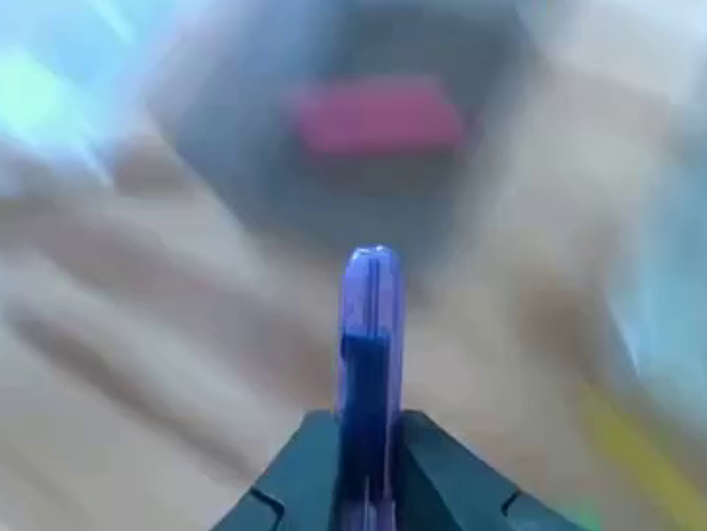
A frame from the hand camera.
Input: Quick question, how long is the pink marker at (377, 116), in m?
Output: Roughly 0.093 meters
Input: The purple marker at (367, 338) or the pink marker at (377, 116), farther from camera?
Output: The pink marker
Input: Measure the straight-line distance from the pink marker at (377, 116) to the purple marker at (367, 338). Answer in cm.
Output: Roughly 28.9 centimeters
